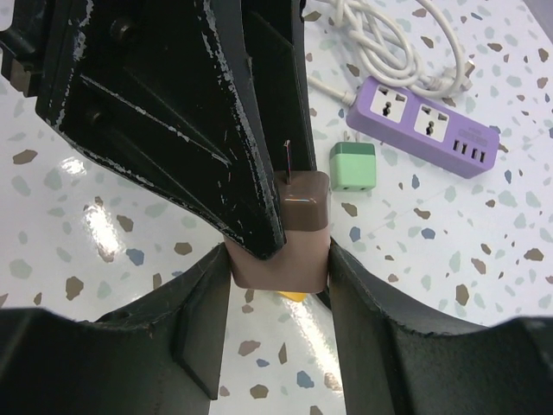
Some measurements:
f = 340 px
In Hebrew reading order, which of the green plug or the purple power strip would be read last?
the green plug

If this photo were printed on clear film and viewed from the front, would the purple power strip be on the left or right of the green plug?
right

